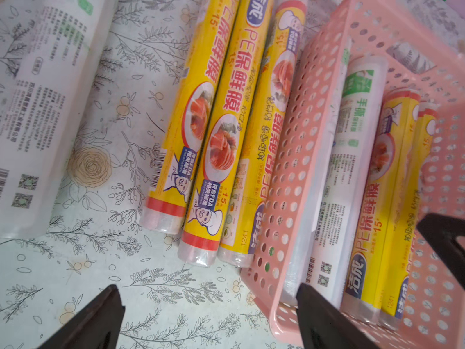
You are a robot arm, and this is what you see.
Please say if the white plastic wrap roll near (x=28, y=154) is on the left or right of the tool.
left
Could you tell me how far to the left or right the pink basket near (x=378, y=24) is from the fingers? Roughly is fine.
right by 8 inches
Would the white plastic wrap roll near (x=28, y=154) remain out ahead of the end effector after it moves 4 inches forward?
no
Identify whether the end effector should move up or down in the wrist image to point at the white plastic wrap roll near (x=28, y=154).
up
Approach-axis distance from fingertips to the pink basket, please. Roughly is fine.
roughly 8 inches
